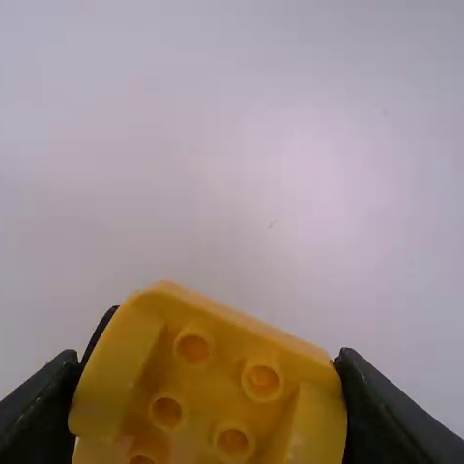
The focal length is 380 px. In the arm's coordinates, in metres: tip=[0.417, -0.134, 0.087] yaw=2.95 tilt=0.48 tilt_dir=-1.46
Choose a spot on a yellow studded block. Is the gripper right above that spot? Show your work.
Yellow studded block: at (209, 386)
Spot straight below the gripper: (199, 372)
Offset right in the picture ≈ 0.004 m
Offset up in the picture ≈ 0.001 m
Picture right, in the arm's axes = (cos(yaw), sin(yaw)) = (cos(2.95), sin(2.95)) = (-0.982, 0.190)
Picture up, in the arm's axes = (-sin(yaw), cos(yaw)) = (-0.190, -0.982)
Move = offset right × picture right + offset up × picture up = 0.004 × (-0.982, 0.190) + 0.001 × (-0.190, -0.982) = (-0.004, 0.000) m
New position = tip + move = (0.417, -0.134) + (-0.004, 0.000) = (0.413, -0.134) m
Distance to move = √((-0.004)² + 0.000²) = 0.004 m
Lined up (within 0.02 m)? 0.004 < 0.02, so yes
